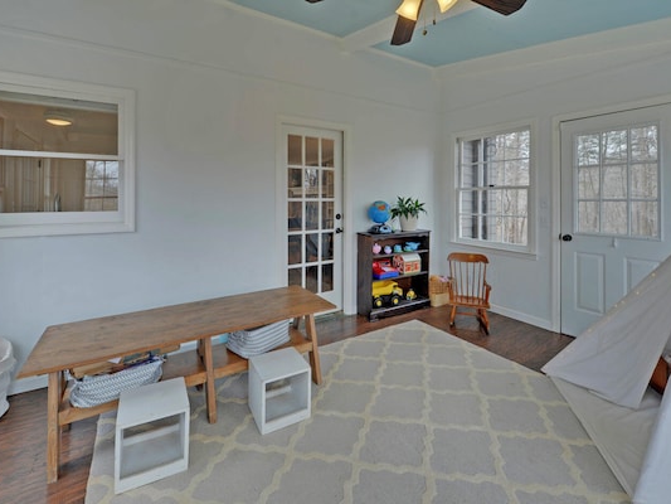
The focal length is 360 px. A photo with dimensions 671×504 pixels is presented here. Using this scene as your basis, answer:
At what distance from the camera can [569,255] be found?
357 cm

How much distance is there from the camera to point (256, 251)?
11.0 feet

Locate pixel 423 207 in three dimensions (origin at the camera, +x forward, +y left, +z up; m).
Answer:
(4.63, -1.12, 0.58)

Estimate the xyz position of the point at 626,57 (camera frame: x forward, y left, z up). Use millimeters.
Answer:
(3100, -2453, 1645)

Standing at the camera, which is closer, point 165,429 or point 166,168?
point 165,429

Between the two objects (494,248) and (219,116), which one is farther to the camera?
(494,248)

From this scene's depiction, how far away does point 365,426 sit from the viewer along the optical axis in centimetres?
206

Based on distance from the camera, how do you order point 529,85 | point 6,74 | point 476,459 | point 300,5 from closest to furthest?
point 476,459
point 6,74
point 300,5
point 529,85

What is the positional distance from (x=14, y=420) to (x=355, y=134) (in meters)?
3.69

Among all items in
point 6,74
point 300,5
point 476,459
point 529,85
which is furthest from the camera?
point 529,85

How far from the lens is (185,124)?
2.91 metres

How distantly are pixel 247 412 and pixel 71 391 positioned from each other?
947 mm

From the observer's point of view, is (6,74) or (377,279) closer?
(6,74)

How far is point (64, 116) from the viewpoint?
2512 millimetres

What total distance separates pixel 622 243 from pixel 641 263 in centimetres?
21

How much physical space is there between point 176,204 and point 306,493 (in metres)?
2.31

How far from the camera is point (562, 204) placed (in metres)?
3.59

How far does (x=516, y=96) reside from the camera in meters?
3.87

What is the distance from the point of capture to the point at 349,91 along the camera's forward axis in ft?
12.7

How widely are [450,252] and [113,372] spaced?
3.93 m

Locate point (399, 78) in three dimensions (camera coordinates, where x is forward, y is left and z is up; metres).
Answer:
(4.27, -0.75, 2.06)

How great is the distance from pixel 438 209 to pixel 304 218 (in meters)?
1.99

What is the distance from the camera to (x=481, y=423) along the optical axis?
211 centimetres
